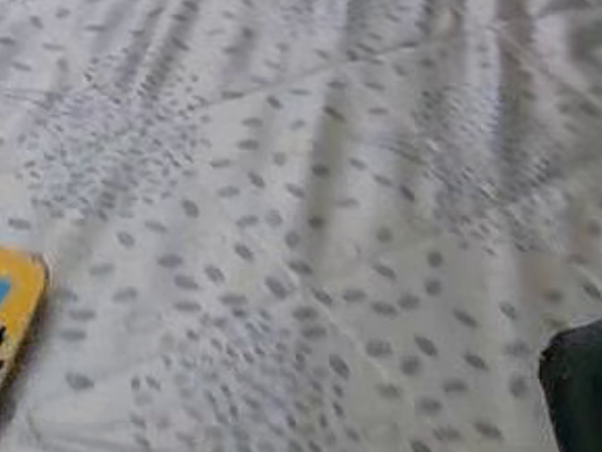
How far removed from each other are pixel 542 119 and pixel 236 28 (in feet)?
0.453

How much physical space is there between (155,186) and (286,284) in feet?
0.196

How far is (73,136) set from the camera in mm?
304

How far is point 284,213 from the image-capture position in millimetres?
297

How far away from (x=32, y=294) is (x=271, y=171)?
111 millimetres

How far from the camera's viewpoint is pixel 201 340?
0.248m

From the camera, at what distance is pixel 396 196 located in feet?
1.047

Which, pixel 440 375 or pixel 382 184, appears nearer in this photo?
pixel 440 375

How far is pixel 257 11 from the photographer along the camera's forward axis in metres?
0.393

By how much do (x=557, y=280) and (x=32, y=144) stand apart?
191 mm

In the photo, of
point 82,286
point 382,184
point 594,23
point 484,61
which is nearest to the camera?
point 82,286

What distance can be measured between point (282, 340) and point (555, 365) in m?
0.158

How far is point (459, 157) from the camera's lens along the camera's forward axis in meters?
0.347

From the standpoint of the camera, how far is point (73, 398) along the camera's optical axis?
223mm

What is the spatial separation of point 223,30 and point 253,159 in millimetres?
87

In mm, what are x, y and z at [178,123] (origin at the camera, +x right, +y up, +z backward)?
(-47, 38, -321)

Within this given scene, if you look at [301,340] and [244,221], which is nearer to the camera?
[301,340]

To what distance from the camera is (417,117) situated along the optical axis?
0.361 meters

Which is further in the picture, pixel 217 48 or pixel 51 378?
pixel 217 48

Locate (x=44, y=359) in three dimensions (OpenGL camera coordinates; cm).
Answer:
(-7.2, -3.8, -23.0)

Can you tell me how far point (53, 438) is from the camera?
0.697 ft

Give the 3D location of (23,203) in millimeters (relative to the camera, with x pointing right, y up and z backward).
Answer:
(-92, 8, -273)

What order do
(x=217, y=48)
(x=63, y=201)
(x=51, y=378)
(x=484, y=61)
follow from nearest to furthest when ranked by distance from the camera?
(x=51, y=378) → (x=63, y=201) → (x=217, y=48) → (x=484, y=61)
